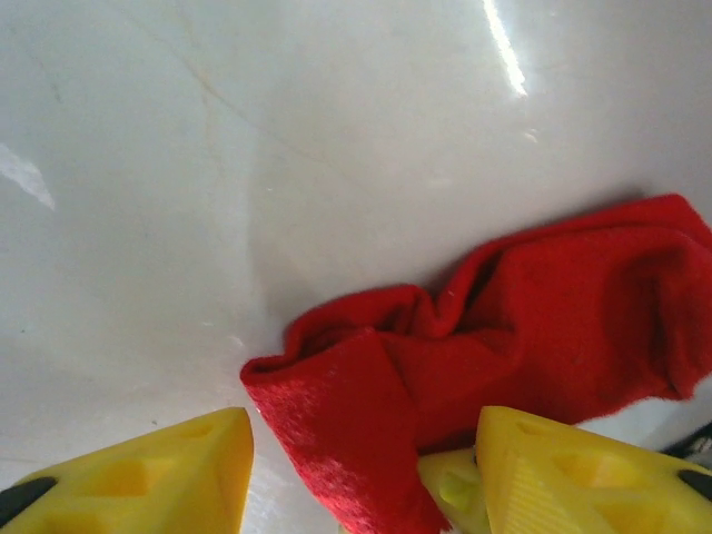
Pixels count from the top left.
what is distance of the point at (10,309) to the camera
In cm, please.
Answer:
8.0 cm.
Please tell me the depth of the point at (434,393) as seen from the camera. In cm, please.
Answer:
10.9 cm.
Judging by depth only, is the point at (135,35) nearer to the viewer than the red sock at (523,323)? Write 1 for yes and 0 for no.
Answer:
1
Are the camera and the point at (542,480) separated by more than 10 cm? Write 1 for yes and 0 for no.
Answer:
0
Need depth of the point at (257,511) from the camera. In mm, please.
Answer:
142 mm.
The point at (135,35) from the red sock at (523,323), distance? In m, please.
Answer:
0.100 m.
